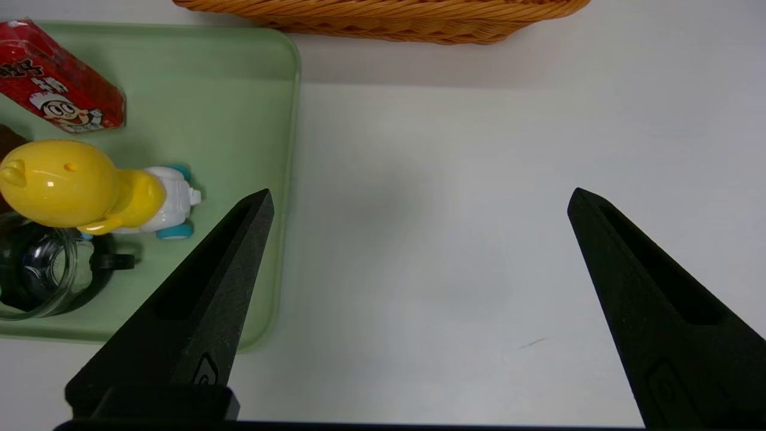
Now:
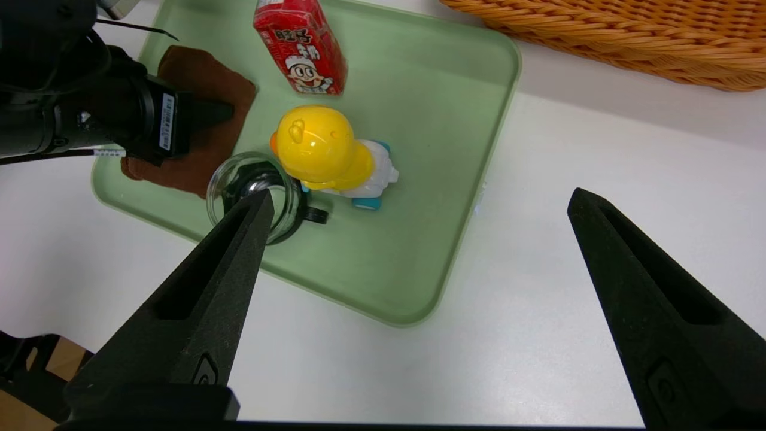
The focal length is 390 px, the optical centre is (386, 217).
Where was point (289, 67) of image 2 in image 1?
[40, 107]
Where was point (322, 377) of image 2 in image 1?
out of view
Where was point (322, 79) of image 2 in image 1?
[87, 113]
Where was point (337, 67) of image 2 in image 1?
[101, 97]
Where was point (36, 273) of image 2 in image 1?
out of view
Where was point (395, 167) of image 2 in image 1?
[194, 188]
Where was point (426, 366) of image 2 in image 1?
[283, 383]
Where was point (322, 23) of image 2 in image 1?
[52, 50]
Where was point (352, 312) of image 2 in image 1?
hidden
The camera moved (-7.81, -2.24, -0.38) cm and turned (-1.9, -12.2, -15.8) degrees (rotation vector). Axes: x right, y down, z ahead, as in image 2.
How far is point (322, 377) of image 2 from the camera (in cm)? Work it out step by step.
Same point in image 1: out of view, so can't triangulate
Depth by eye: about 33.6 cm
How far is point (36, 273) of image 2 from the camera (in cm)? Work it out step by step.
Same point in image 1: out of view, so can't triangulate
Depth by eye: about 41.2 cm
